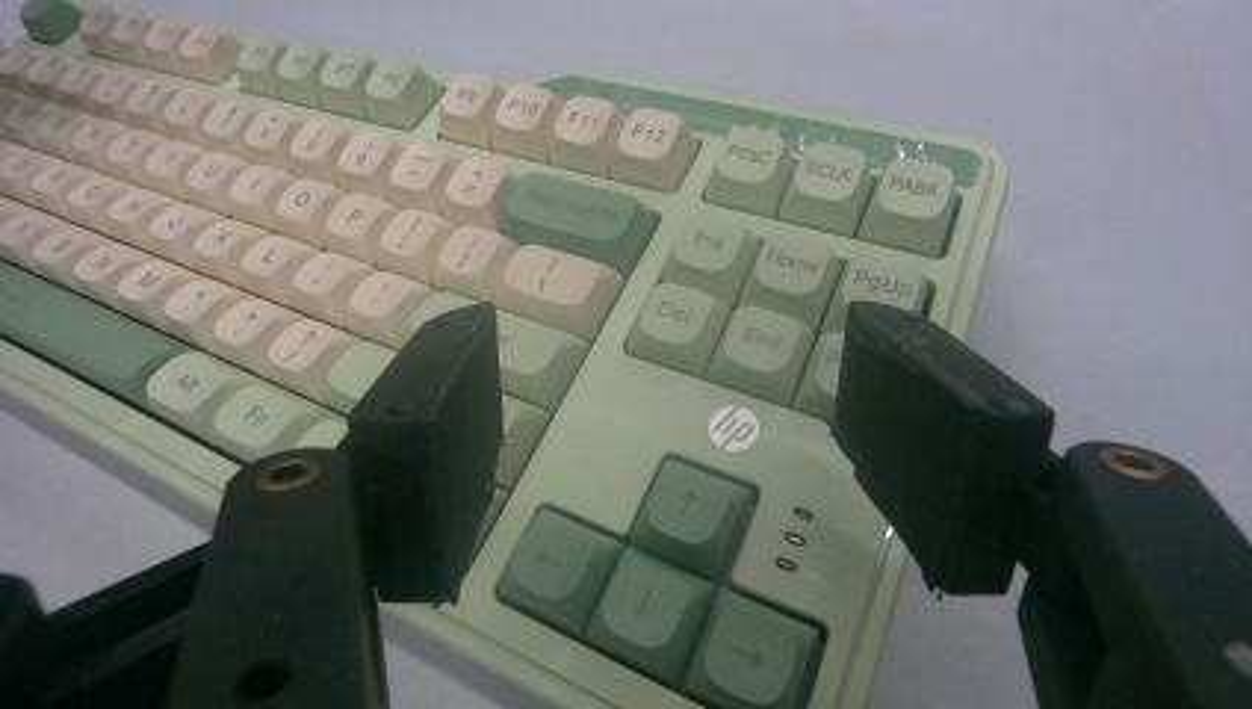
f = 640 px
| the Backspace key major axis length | 4cm |
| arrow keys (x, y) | (x=651, y=568) |
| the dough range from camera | No dough in this image |
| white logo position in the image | (x=733, y=429) |
